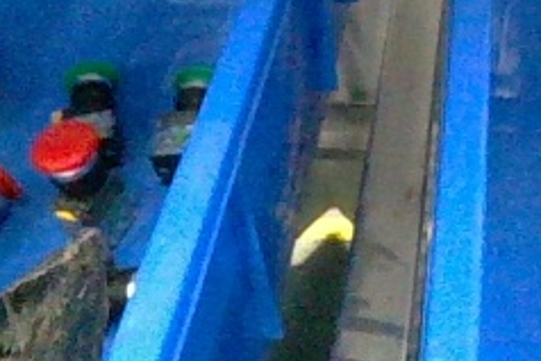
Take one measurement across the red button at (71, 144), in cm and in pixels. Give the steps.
Real size ≈ 3.8 cm
Opposite edges: (32, 164), (95, 133)
Apparent size = sqrt((95 - 32)^2 + (164 - 133)^2) = 70 px
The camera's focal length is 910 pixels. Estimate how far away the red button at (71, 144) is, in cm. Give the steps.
Distance = focal length * real size / apparent size = 910 * 3.8 / 70 = 49.4 cm
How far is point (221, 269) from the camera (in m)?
0.364
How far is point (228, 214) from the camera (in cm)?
36.7
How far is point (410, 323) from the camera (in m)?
0.465
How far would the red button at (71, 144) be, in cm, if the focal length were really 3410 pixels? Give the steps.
Distance = focal length * real size / apparent size = 3410 * 3.8 / 70 = 185.1 cm
